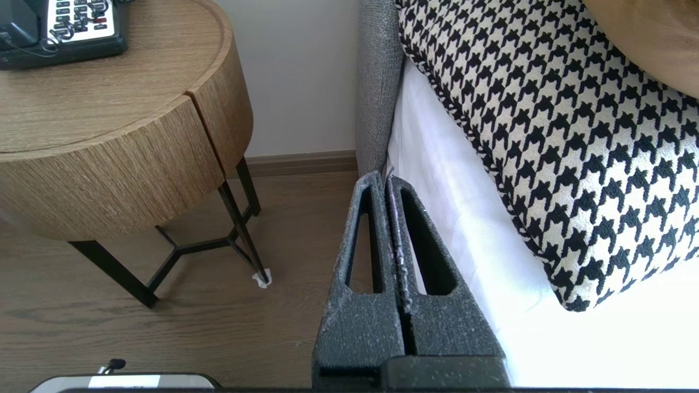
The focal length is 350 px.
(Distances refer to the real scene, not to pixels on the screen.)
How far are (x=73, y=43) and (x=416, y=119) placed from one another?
40.0 centimetres

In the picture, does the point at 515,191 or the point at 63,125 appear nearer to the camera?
the point at 515,191

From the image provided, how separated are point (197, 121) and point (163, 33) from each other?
0.548 ft

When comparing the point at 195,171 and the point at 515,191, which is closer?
the point at 515,191

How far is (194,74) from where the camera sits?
0.401 m

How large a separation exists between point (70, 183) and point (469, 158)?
0.375 meters

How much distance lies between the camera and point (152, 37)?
0.452m

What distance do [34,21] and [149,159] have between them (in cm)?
22.0

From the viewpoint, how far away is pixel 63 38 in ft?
1.308

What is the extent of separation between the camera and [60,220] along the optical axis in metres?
0.377

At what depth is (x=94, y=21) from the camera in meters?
0.412

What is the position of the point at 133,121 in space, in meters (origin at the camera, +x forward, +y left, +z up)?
(0.353, 0.220, 0.074)

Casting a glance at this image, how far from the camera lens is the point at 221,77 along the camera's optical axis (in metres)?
0.404

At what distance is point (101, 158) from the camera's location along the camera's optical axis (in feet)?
1.097

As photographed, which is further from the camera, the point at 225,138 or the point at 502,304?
the point at 225,138

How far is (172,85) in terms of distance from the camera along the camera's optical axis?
1.274ft

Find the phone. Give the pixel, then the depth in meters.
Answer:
[66, 38], 0.399 meters

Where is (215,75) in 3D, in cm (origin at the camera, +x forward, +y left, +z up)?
(39.2, 15.2, 13.4)
